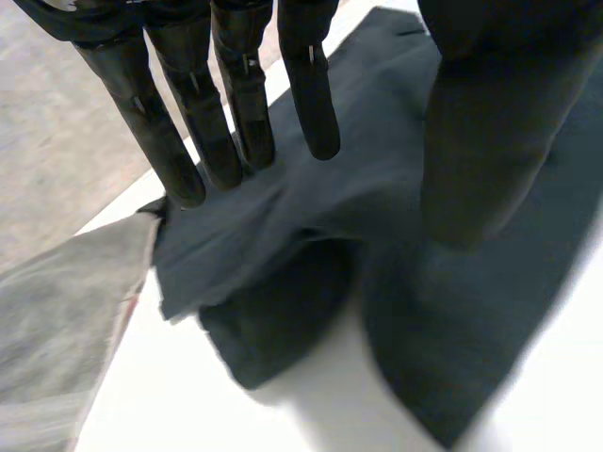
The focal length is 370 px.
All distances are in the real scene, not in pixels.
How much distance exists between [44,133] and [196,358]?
1.805 feet

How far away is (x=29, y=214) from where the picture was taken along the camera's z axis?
0.619 m

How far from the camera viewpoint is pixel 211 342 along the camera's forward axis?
267 millimetres

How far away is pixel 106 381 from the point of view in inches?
11.26

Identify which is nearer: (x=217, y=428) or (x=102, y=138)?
(x=217, y=428)

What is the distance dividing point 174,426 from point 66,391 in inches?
4.61

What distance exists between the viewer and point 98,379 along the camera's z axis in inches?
11.36

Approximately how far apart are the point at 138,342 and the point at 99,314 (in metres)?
0.055

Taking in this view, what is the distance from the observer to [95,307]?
33.9 cm

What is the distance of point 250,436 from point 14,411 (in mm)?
198

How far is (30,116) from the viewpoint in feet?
1.931

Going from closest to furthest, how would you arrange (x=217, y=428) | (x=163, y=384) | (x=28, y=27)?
(x=217, y=428)
(x=163, y=384)
(x=28, y=27)

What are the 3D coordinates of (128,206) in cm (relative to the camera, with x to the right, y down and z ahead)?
(-28.3, -3.7, 60.1)

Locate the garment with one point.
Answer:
(284, 245)

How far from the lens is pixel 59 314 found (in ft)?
1.114

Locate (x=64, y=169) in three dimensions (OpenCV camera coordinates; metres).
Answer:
(-0.410, -0.102, 0.632)

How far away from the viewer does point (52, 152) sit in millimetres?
617

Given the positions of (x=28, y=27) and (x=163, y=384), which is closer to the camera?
(x=163, y=384)
